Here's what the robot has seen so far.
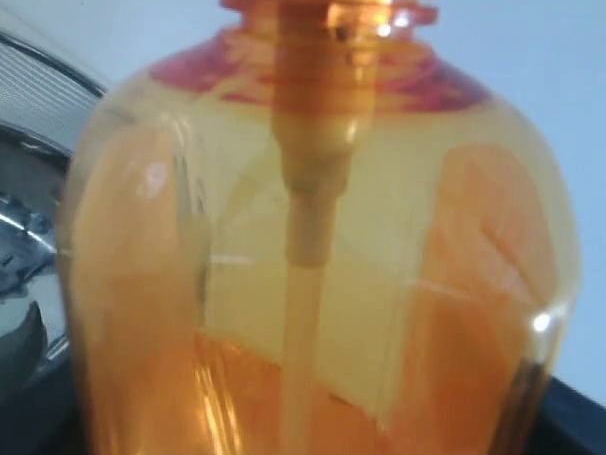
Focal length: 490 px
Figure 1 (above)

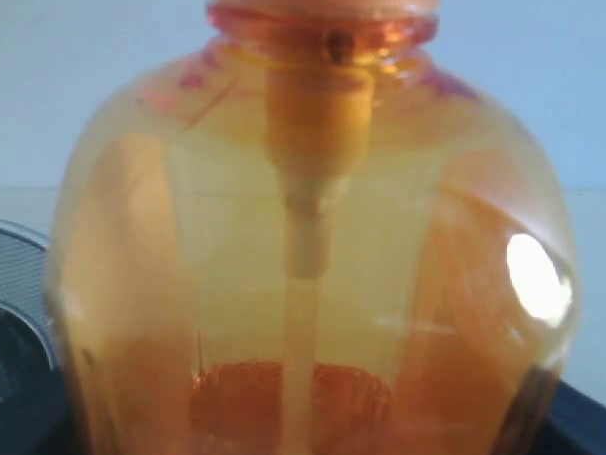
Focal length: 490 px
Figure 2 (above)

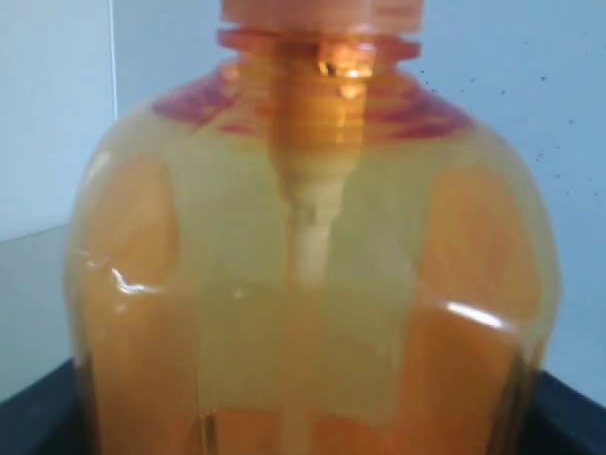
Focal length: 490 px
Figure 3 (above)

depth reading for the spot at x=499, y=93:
0.423 meters
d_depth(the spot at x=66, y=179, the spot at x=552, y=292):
0.321 meters
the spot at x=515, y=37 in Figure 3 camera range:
0.405 meters
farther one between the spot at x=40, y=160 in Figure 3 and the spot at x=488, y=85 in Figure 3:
the spot at x=40, y=160 in Figure 3
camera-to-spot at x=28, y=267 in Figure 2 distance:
0.247 meters
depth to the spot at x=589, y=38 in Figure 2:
0.433 meters
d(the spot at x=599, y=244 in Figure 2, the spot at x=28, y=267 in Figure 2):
0.432 meters
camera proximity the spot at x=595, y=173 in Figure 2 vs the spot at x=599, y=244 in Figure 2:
the spot at x=599, y=244 in Figure 2
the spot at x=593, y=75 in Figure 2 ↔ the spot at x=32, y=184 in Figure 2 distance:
0.529 meters
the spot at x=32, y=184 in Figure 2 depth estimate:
0.453 meters
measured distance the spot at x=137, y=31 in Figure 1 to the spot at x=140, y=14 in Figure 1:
0.015 meters
